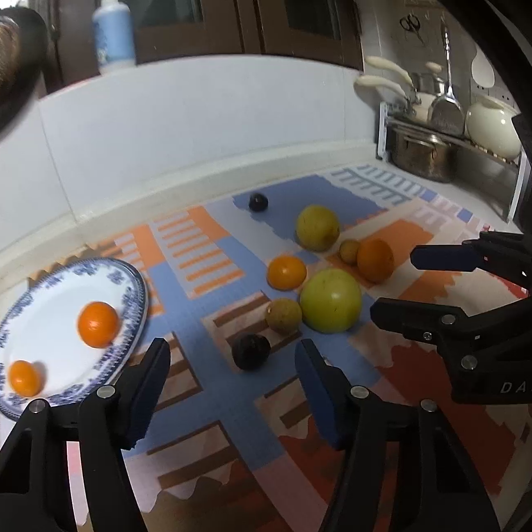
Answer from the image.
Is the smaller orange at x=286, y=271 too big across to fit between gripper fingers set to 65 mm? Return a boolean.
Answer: false
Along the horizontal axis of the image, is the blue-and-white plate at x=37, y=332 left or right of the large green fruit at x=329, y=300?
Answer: left
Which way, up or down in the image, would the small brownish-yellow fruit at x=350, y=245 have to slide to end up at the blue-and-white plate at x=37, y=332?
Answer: down
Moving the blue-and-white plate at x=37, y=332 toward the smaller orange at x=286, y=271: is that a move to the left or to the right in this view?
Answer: right
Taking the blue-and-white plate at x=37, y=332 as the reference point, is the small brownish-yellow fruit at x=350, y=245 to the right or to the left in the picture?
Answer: right
